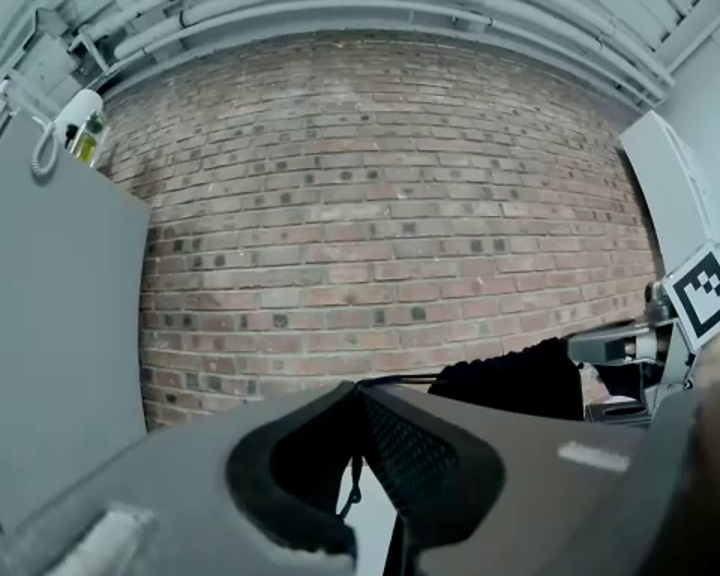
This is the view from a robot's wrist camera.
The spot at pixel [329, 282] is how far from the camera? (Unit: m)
0.58
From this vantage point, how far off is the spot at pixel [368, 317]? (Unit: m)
0.57
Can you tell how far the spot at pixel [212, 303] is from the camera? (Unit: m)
0.56
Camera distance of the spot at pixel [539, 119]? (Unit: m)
0.69
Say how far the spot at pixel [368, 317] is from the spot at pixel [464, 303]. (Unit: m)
0.26
